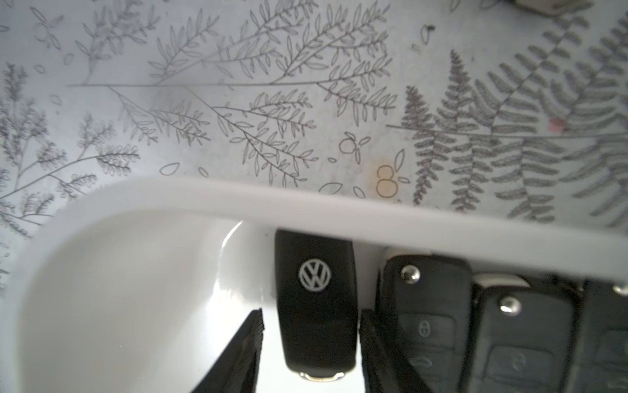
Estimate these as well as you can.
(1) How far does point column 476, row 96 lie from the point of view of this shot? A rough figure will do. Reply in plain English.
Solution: Its depth is about 87mm.
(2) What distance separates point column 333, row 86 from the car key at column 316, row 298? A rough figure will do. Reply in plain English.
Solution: About 82mm apart.
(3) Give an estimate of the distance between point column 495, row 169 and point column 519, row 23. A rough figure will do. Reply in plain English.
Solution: Estimated: 50mm.
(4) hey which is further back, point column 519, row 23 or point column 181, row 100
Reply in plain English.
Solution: My answer is point column 181, row 100.
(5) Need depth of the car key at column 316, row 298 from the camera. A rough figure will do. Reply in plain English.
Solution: Approximately 88mm.
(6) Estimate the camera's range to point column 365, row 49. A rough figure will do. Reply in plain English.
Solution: Roughly 90mm from the viewpoint.
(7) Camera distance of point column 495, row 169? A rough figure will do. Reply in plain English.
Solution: Point column 495, row 169 sits about 90mm away.
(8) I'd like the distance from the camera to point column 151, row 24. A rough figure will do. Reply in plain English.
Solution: It's about 101mm away.
